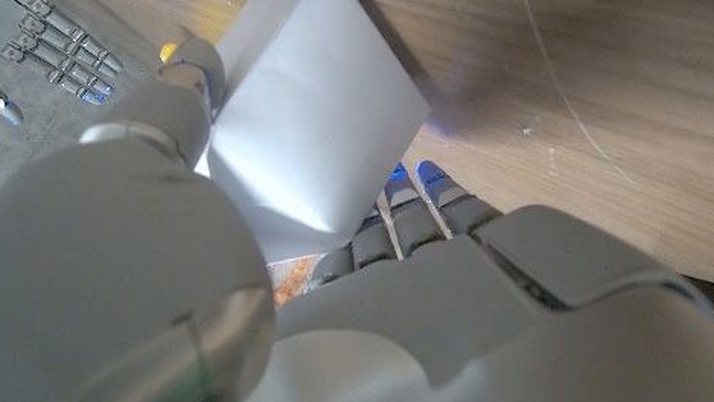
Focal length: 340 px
[INFO] the carton at (315,105) depth value: 121 millimeters
[INFO] the spot at (475,121) depth value: 173 millimeters
[INFO] the spot at (306,89) depth value: 118 millimeters
